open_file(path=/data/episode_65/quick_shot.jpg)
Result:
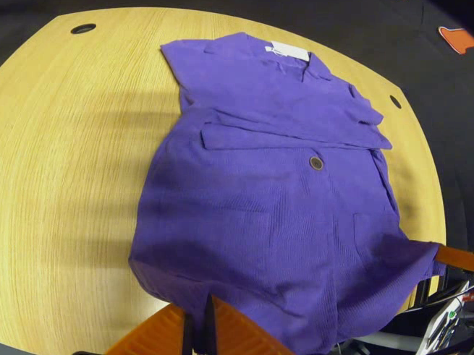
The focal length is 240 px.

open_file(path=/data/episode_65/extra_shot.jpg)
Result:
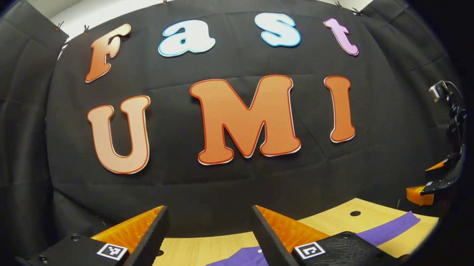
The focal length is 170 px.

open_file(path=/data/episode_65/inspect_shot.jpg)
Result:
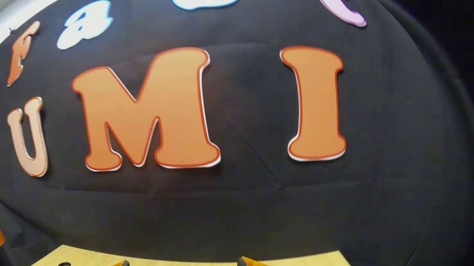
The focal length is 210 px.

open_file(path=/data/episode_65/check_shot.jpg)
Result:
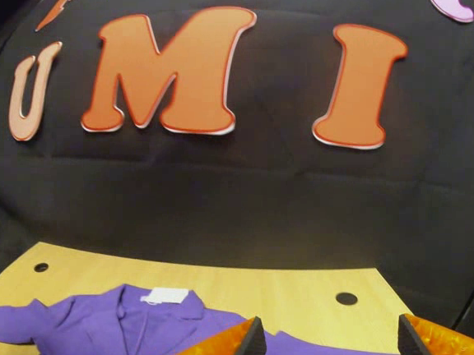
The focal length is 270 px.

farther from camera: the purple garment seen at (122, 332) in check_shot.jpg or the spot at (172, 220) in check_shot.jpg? The spot at (172, 220) in check_shot.jpg
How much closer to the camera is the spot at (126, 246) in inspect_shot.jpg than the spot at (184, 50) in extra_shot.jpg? 3.8 inches
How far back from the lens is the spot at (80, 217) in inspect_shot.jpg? 18.2 inches
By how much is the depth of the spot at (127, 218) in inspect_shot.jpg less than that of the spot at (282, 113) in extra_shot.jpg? 5.5 inches
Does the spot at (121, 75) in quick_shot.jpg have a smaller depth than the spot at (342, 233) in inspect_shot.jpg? Yes
